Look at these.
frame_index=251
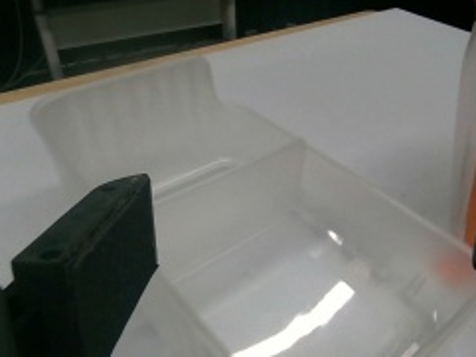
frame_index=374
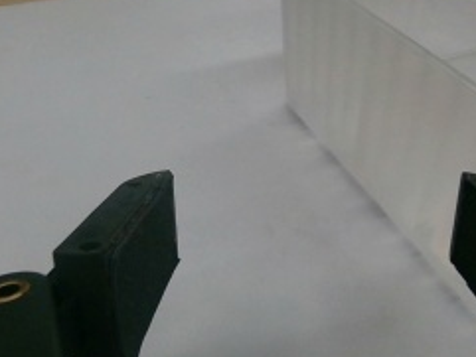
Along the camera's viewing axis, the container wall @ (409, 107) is 15.4 cm out.
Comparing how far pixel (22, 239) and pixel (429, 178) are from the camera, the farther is pixel (22, 239).
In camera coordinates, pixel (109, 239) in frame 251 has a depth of 7.7 cm.
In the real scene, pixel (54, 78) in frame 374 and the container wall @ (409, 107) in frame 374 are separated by 23.9 cm, point to point.
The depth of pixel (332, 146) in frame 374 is 22.7 cm.
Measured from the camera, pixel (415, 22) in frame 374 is 28.0 cm away.
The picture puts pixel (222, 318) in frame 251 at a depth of 24.3 cm.
